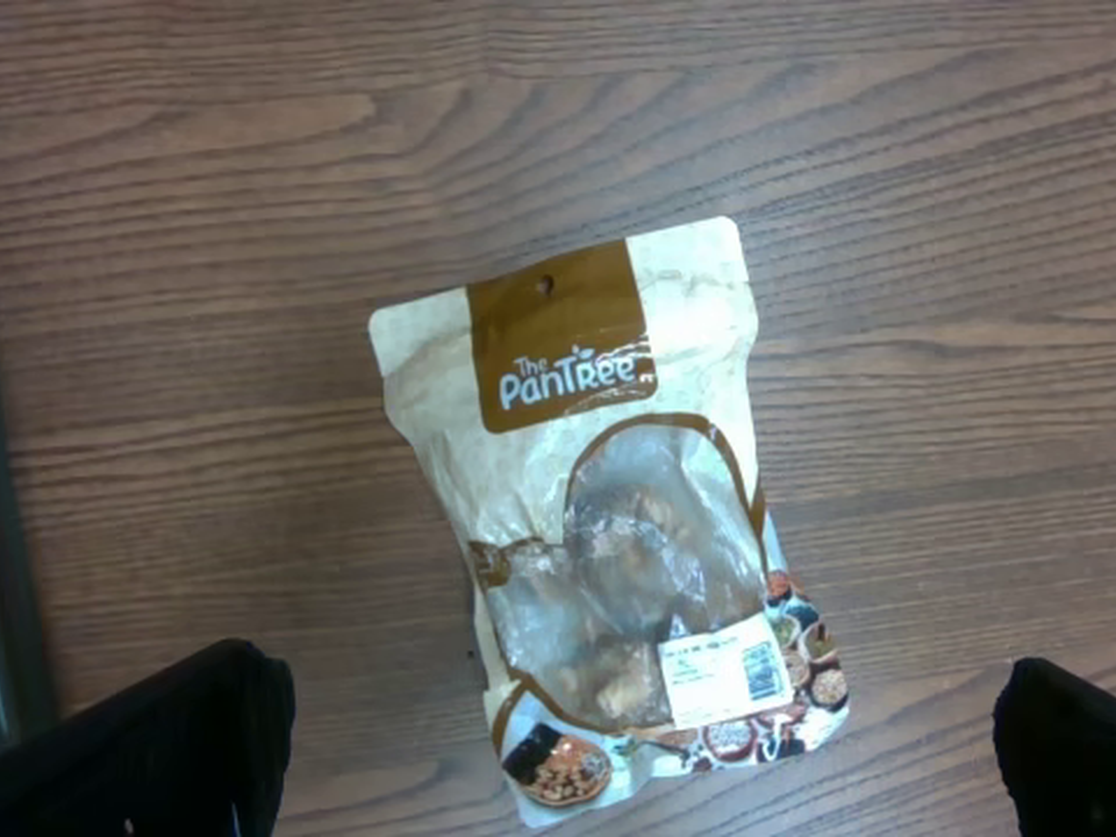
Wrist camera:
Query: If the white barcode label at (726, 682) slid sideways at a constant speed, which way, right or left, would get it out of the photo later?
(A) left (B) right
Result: (A) left
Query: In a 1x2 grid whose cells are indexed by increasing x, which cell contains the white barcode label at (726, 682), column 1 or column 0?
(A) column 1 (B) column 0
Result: (A) column 1
